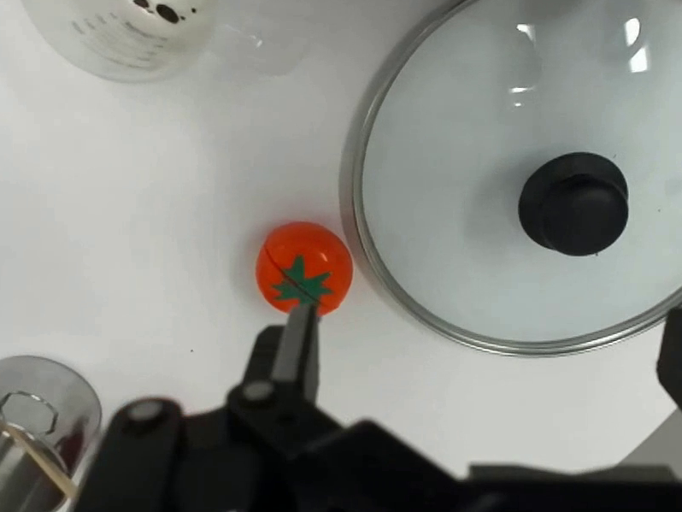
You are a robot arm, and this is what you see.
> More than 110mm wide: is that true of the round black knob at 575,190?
no
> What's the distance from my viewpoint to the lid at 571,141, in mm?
Estimated at 382mm.
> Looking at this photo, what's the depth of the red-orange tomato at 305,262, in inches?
The camera is 14.4in from the red-orange tomato at 305,262.
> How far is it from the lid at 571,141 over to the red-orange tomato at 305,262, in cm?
Close to 17.7cm.
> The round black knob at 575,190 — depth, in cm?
I'd say 34.7cm.
